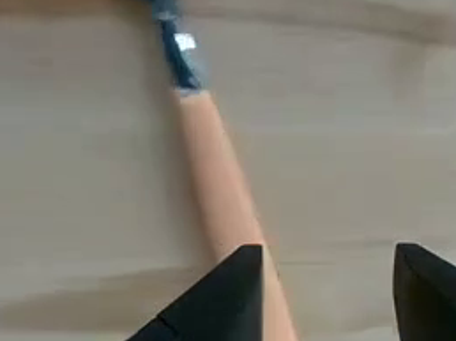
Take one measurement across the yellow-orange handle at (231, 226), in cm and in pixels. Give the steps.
True size: about 1.7 cm
Opposite edges: (209, 234), (256, 219)
Apparent size = sqrt((256 - 209)^2 + (234 - 219)^2) = 49 px
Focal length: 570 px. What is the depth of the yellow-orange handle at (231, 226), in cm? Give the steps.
Depth = focal length * true size / apparent size = 570 * 1.7 / 49 = 19.8 cm
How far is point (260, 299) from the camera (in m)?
0.090
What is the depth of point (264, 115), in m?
0.186
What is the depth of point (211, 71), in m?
0.172
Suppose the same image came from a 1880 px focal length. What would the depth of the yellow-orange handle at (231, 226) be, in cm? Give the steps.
Depth = focal length * true size / apparent size = 1880 * 1.7 / 49 = 65.2 cm
